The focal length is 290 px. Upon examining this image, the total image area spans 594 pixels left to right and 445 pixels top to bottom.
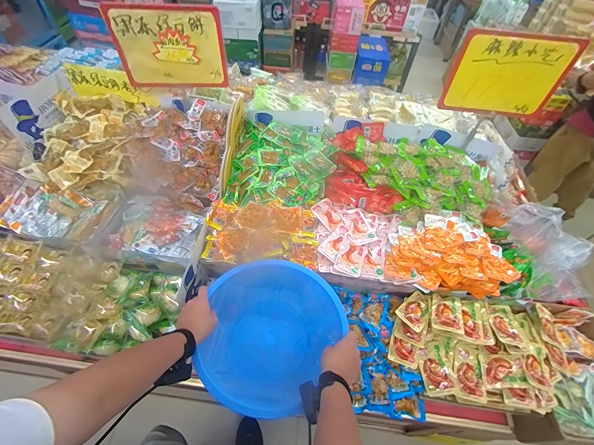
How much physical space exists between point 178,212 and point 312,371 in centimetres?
60.6

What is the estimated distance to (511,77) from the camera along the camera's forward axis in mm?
818

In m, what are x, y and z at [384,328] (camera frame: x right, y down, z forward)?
(0.228, 0.276, 0.758)

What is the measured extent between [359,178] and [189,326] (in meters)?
0.64

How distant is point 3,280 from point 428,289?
1096 millimetres

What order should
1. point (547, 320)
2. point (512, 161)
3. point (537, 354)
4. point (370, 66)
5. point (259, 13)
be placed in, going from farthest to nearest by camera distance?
point (370, 66) > point (259, 13) > point (512, 161) > point (547, 320) > point (537, 354)

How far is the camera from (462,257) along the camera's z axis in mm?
793

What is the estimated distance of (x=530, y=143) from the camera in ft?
6.68

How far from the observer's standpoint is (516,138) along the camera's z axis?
6.752ft

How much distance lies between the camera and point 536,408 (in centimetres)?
68.1

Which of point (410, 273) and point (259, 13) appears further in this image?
point (259, 13)

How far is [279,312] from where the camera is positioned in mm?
800

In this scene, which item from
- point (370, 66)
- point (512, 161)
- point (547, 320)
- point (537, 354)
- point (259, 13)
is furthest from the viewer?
point (370, 66)

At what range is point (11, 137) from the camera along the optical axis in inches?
39.80

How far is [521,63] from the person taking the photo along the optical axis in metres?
0.79

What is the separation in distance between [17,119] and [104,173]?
267 mm

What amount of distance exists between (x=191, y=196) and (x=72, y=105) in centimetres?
51.5

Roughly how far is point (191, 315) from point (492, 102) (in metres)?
1.02

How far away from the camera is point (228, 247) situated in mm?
795

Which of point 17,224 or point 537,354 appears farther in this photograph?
point 17,224

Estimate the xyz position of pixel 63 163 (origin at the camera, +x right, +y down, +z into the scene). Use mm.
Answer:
(-715, -181, 893)

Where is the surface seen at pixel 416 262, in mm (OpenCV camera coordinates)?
(323, 109, 787)
